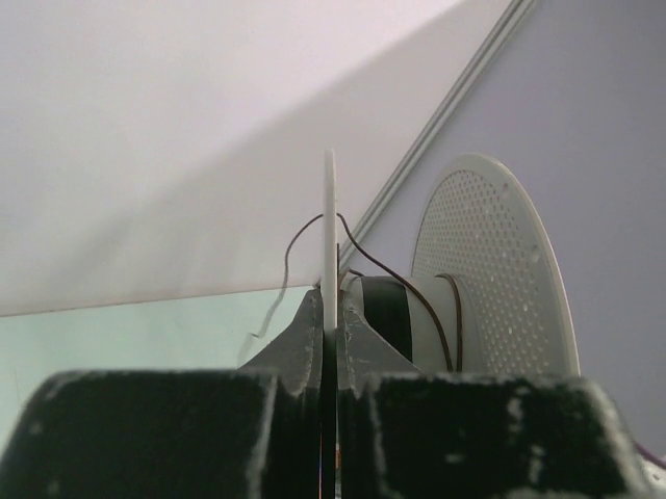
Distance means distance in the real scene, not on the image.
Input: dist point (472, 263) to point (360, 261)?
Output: 93.0 centimeters
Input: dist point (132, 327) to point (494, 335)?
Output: 70.2 centimeters
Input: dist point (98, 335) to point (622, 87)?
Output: 100.9 centimeters
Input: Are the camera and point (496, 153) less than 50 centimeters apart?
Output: Nope
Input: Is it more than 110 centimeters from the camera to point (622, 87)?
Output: Nope
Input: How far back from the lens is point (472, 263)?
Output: 17.3 centimeters
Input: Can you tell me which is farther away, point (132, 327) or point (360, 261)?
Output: Point (360, 261)
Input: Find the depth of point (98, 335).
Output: 66.1 centimeters
